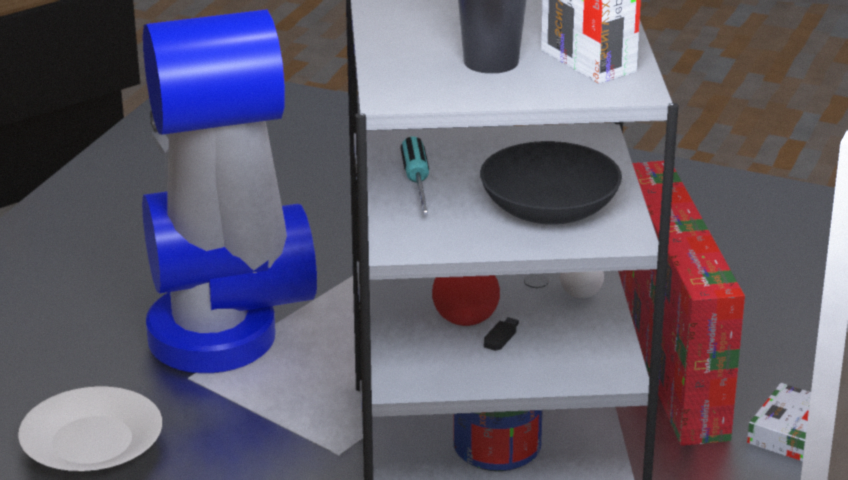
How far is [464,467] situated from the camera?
6.258 feet

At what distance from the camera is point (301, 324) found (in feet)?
7.064

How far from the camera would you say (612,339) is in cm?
183.9

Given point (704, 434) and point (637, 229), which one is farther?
point (704, 434)

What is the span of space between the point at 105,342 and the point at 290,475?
32.0 cm

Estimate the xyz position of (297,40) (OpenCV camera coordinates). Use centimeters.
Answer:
(-29.7, -46.9, 459.3)

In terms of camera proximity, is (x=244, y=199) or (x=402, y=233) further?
(x=244, y=199)

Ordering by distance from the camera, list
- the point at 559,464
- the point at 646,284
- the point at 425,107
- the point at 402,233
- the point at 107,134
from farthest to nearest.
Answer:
1. the point at 107,134
2. the point at 646,284
3. the point at 559,464
4. the point at 402,233
5. the point at 425,107

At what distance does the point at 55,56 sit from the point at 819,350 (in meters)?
1.569

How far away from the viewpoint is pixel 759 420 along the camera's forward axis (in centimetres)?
195.3

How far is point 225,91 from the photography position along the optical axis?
1.793m

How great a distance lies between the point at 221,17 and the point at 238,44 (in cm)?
4.2

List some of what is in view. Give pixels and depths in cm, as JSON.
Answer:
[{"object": "screwdriver", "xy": [416, 164], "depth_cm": 179.0}]

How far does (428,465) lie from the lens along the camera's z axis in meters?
1.910

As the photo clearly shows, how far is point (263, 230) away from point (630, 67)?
49.5 cm

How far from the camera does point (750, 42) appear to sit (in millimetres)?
4576

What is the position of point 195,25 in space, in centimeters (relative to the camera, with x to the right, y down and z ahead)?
(-21.1, -19.8, 180.4)

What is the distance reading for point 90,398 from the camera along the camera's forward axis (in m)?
2.011
